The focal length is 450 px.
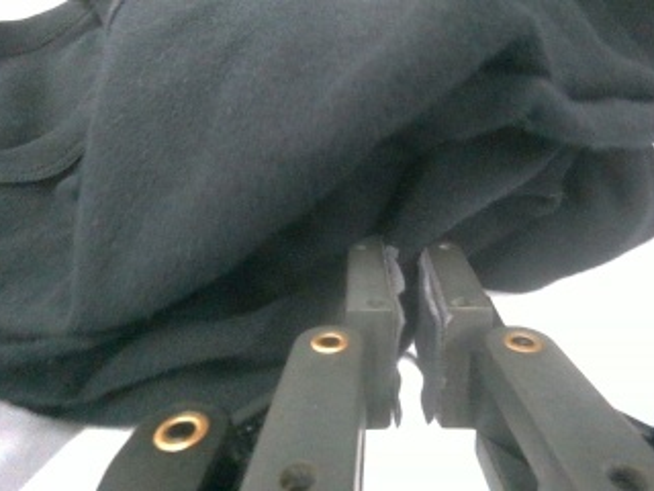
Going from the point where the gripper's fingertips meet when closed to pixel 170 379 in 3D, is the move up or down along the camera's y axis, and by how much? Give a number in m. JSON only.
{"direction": "down", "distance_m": 0.024}

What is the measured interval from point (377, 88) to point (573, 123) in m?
0.042

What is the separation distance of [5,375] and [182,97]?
0.073 m

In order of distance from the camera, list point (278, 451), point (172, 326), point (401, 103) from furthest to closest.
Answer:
point (172, 326), point (401, 103), point (278, 451)

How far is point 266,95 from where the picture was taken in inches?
3.30

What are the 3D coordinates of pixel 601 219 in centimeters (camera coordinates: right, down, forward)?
(7.3, -0.7, 11.3)

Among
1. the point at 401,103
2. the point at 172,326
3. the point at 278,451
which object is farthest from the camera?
the point at 172,326

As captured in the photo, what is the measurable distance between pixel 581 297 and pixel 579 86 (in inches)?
3.86

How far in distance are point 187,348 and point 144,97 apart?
5.4 centimetres

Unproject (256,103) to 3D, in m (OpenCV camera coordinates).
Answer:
(-0.013, -0.027, 0.084)

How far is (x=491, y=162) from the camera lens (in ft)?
0.300

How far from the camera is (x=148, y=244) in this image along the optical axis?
91mm

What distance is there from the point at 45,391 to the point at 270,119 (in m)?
0.080

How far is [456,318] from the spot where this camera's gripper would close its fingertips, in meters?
0.040

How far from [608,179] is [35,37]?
0.862 ft

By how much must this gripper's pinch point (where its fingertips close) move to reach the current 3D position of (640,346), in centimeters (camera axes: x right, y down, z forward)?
(9.4, 2.9, 3.6)

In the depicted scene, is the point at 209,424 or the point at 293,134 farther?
the point at 293,134

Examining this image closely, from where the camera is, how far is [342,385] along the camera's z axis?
0.206 feet

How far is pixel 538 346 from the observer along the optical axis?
6.4 centimetres

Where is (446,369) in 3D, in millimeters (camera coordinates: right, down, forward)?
(21, 22, 76)

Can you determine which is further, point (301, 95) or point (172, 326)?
point (172, 326)

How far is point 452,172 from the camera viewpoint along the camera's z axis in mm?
92

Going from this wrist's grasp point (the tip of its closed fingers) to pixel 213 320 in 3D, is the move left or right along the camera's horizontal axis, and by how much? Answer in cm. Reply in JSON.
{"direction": "left", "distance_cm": 4.4}

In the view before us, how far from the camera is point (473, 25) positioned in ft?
0.235

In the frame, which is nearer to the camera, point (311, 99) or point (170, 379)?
point (311, 99)

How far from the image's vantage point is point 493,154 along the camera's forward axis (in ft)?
0.300

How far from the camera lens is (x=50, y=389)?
10.4 centimetres
